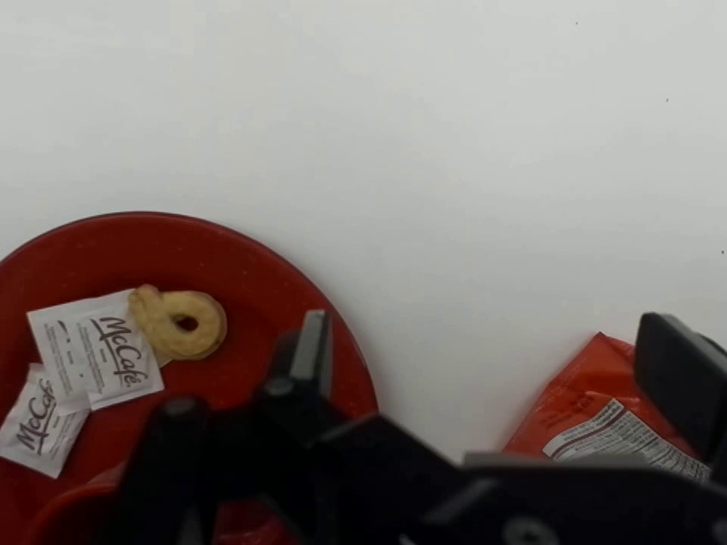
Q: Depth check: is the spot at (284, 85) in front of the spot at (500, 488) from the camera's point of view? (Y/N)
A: N
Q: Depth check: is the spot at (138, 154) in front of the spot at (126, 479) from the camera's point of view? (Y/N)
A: N
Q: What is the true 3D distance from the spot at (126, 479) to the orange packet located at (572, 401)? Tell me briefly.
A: roughly 10.6 in
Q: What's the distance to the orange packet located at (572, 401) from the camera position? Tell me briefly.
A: Depth: 12.1 in.
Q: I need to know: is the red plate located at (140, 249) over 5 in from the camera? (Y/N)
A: Y
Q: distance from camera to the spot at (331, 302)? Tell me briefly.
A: I'd say 12.3 in.
